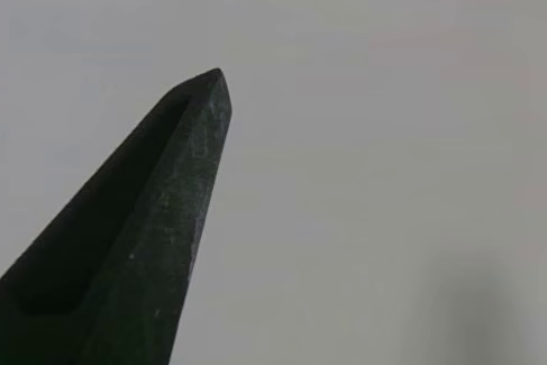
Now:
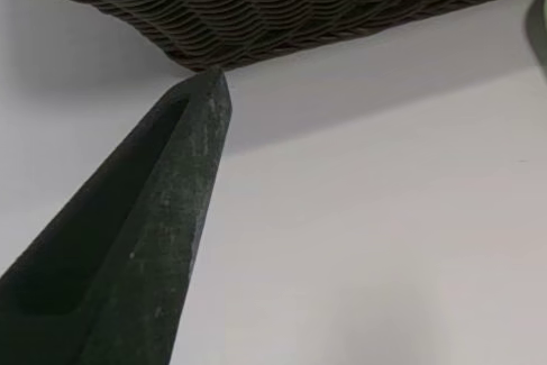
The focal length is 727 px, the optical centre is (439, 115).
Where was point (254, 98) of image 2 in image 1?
out of view
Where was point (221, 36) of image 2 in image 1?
out of view
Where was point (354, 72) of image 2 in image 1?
out of view
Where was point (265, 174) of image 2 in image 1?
out of view
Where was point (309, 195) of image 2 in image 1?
out of view
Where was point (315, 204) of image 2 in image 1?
out of view
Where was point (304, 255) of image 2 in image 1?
out of view
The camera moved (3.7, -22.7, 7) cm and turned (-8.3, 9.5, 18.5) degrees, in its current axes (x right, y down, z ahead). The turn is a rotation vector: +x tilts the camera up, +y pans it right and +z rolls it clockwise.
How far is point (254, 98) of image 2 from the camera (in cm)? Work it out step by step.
In image 1: out of view, so can't triangulate
Depth ≈ 33.5 cm
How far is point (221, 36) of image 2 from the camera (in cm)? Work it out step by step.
In image 1: out of view, so can't triangulate
Depth ≈ 31.8 cm
